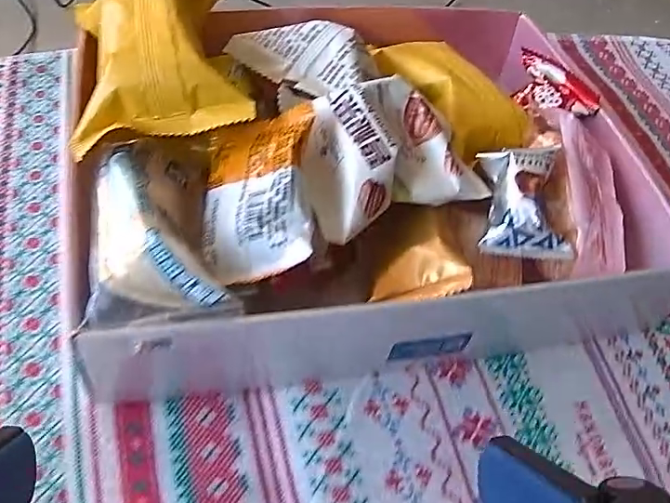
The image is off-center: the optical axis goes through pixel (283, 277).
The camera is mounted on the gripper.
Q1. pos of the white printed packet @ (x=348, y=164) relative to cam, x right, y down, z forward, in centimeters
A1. (3.4, -4.4, 25.8)

